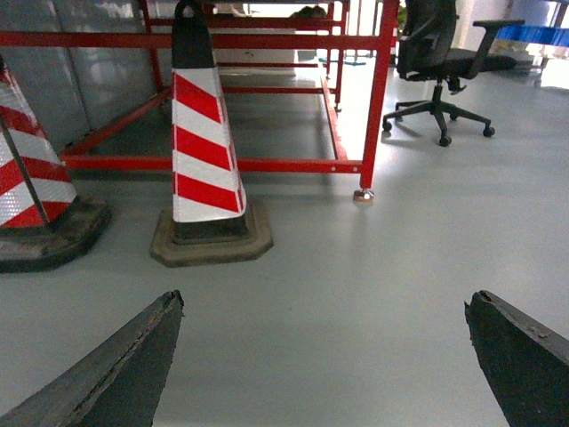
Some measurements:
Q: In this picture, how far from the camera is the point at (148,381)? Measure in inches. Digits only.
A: 3.3
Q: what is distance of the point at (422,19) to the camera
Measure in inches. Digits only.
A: 73.3
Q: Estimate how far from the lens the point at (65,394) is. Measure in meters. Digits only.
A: 0.064
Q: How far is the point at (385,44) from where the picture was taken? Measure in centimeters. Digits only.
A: 107.9
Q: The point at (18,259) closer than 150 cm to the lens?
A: Yes.
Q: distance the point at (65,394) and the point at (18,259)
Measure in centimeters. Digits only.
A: 114.7
